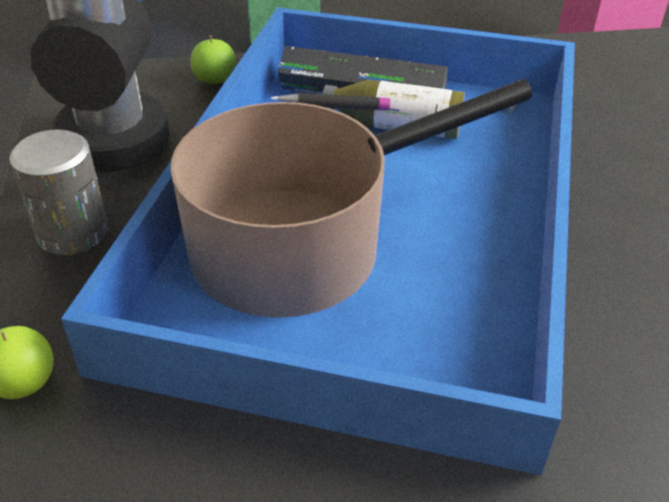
the pot located at [293, 186] depth value	34.1 inches
depth of the box located at [351, 70]	39.2 inches
closer to camera (the marker located at [338, 101] vs the can located at [60, 191])	the can
true distance the box located at [351, 70] to the can located at [60, 191]	16.6 inches
